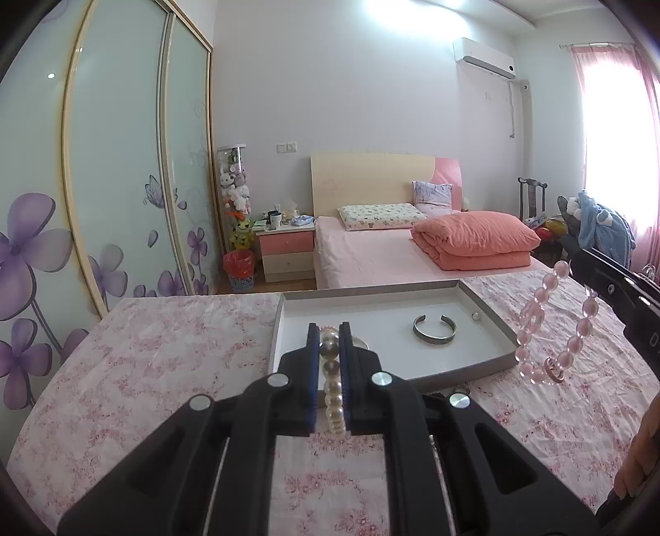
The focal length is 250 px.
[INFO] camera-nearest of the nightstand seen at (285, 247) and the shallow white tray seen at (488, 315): The shallow white tray
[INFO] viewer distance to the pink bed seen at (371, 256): 1.4 meters
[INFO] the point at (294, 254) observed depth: 2.0 meters
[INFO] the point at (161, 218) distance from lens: 1.2 meters
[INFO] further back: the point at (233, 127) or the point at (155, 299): The point at (233, 127)
